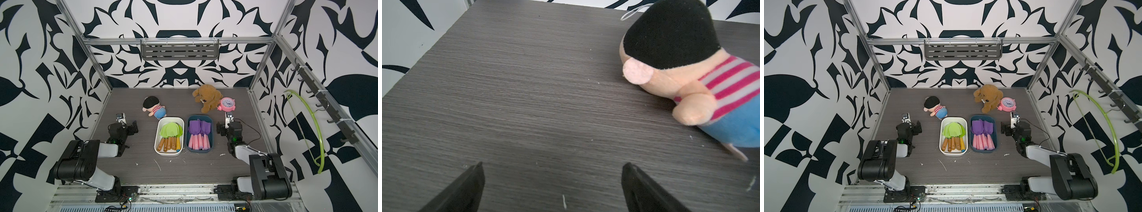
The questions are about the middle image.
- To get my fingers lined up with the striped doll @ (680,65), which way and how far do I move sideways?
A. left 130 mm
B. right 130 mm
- B
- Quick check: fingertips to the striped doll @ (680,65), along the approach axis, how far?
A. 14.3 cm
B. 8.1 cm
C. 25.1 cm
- B
